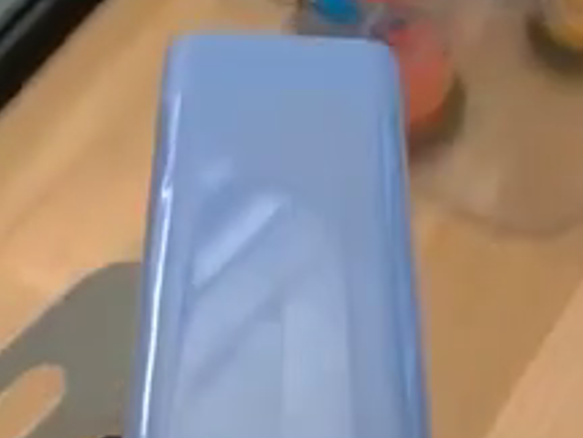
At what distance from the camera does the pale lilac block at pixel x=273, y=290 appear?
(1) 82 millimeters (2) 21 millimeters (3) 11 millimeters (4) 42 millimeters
(1) 82 millimeters

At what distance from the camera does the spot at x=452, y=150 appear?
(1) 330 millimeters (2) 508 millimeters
(1) 330 millimeters

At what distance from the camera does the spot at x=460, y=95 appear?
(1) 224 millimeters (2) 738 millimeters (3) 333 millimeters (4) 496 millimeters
(3) 333 millimeters

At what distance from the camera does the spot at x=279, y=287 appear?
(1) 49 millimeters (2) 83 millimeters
(2) 83 millimeters

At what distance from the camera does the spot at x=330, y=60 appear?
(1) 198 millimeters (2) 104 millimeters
(2) 104 millimeters

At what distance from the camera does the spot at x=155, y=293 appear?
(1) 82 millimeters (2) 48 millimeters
(1) 82 millimeters

